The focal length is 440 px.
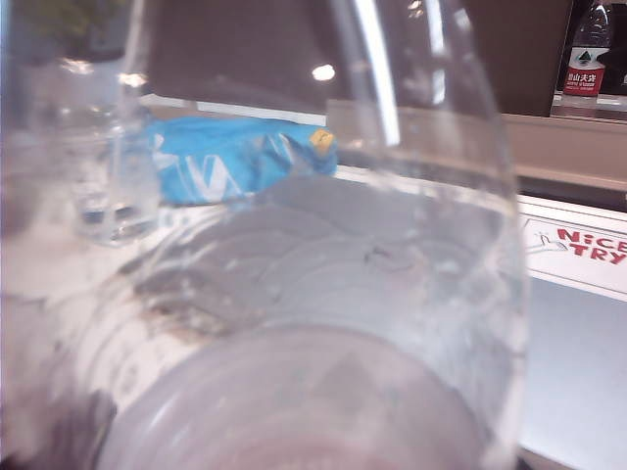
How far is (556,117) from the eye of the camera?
0.486 metres

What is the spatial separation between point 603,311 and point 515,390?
0.090 m

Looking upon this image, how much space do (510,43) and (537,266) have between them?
31.3 cm

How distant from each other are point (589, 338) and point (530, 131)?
1.037ft

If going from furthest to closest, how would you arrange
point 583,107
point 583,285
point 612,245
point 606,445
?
point 583,107, point 612,245, point 583,285, point 606,445

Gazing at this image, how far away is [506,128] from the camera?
50.6 cm

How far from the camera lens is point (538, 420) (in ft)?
0.646

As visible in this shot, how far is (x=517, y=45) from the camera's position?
495 millimetres

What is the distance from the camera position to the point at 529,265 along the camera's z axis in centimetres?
30.2

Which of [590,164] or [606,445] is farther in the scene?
[590,164]

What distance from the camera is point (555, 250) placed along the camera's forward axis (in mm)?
318

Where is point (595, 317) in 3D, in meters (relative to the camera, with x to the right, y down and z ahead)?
(0.157, 0.048, 0.254)

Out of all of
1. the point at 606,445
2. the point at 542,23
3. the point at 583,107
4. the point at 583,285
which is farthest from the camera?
the point at 583,107

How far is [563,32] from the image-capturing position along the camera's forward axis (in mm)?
467

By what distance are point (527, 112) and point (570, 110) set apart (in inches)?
16.31

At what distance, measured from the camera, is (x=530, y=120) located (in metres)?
0.489

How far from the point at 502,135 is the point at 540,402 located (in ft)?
1.212

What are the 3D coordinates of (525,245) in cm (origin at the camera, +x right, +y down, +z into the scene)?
(15.0, 0.8, 32.5)

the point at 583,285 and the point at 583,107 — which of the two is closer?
the point at 583,285

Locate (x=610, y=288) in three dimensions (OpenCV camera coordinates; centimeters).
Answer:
(18.0, 3.4, 27.6)

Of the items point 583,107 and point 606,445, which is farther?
point 583,107

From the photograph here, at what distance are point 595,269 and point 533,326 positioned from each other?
0.082 metres

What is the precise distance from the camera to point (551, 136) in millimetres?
484
